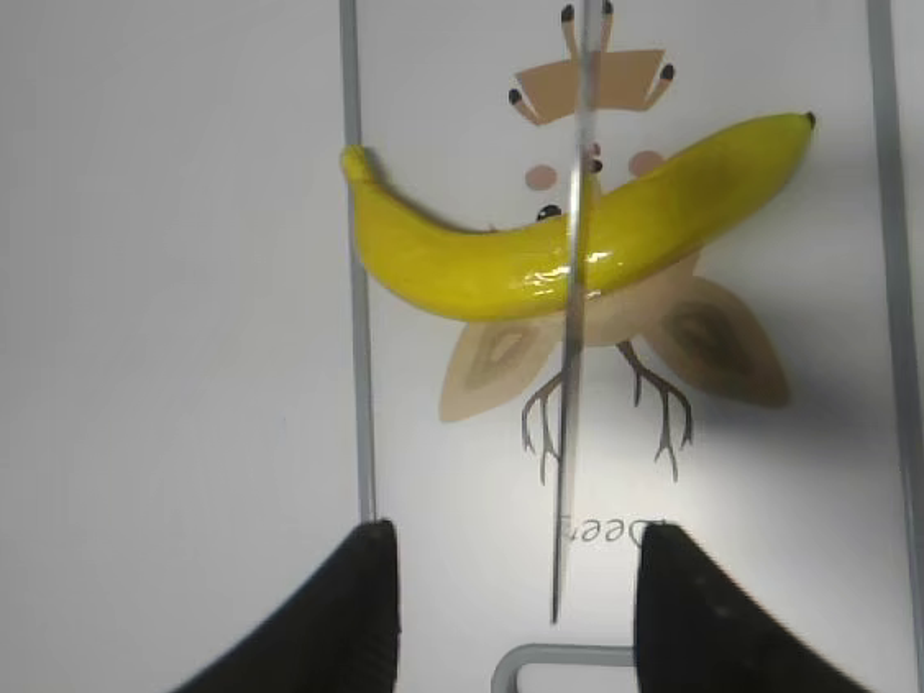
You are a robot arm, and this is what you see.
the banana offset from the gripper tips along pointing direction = 19.8 centimetres
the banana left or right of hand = Left
